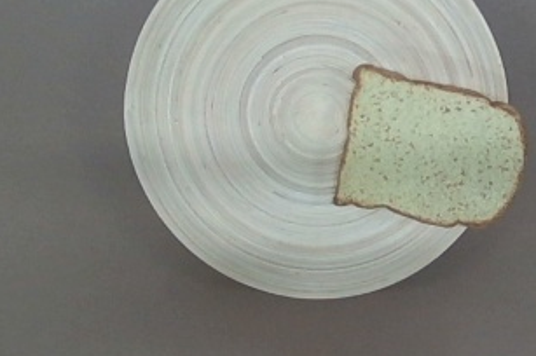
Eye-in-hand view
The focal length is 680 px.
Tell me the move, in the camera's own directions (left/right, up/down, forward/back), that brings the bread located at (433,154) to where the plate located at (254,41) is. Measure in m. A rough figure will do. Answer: Left by 0.14 metres / up by 0.09 metres / forward by 0.01 metres
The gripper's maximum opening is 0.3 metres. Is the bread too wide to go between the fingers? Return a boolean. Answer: False
